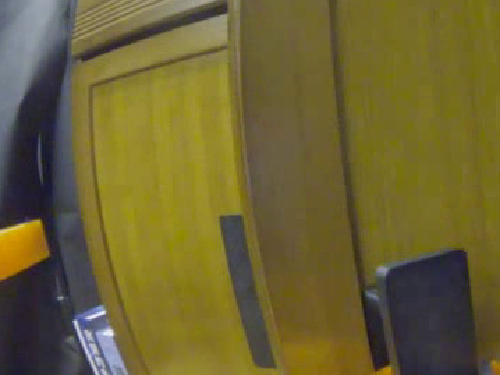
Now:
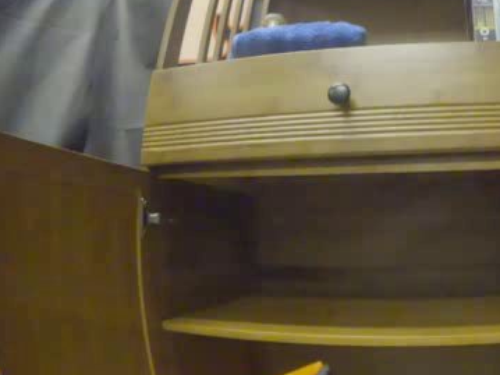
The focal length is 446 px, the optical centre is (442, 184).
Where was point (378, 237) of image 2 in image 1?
hidden
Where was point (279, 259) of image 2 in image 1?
hidden
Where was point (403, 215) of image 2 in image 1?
hidden
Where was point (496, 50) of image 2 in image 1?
out of view
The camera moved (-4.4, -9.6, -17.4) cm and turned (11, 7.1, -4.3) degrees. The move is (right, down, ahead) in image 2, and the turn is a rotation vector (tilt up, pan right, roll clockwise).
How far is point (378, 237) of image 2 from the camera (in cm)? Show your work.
Match in image 1: hidden, so can't triangulate
Estimated depth ~ 84.6 cm
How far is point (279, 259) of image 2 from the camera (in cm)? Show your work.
Match in image 1: hidden, so can't triangulate
Estimated depth ~ 81.8 cm
